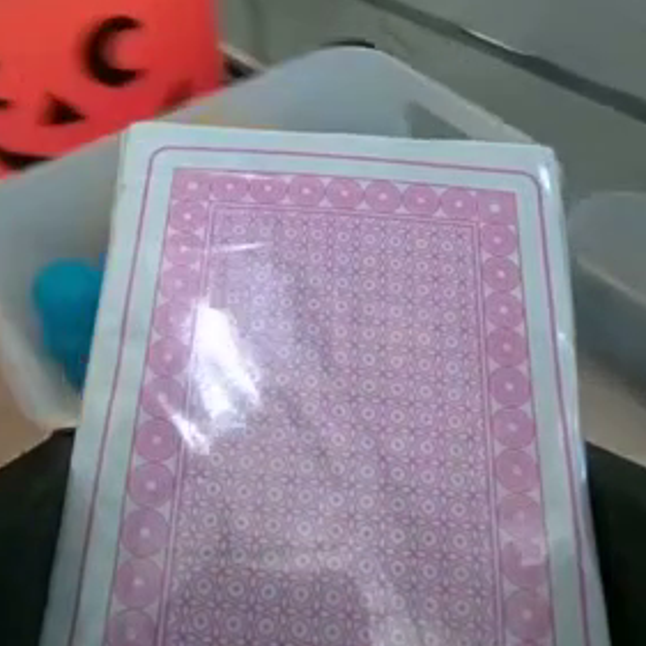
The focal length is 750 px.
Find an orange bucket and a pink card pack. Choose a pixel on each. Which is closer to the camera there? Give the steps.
Orange bucket: pixel (40, 26), depth ≈ 32.1 cm
Pink card pack: pixel (341, 440), depth ≈ 9.2 cm
Depths: 9.2 < 32.1
Closer: pink card pack
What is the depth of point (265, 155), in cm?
10.8
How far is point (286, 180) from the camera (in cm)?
10.7
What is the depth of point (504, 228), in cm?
10.7
